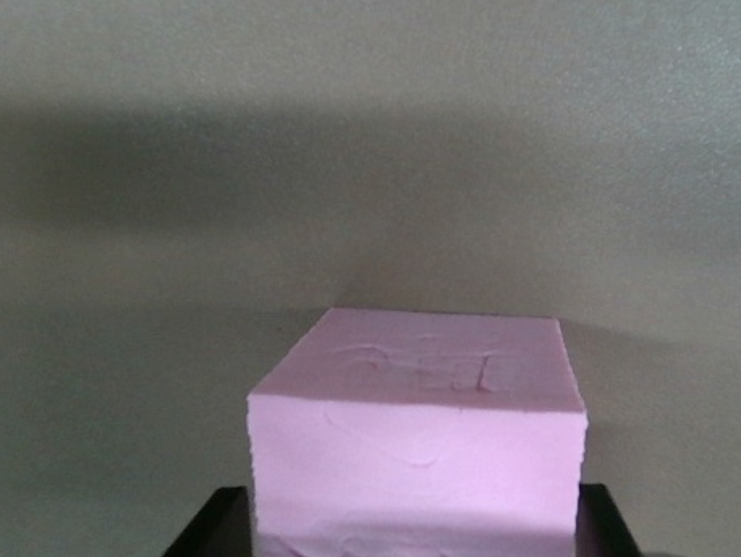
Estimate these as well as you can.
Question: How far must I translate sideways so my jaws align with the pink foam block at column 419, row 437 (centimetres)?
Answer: 0.4 centimeters to the right

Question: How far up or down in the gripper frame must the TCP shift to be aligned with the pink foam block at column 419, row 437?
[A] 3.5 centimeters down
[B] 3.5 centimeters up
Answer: B

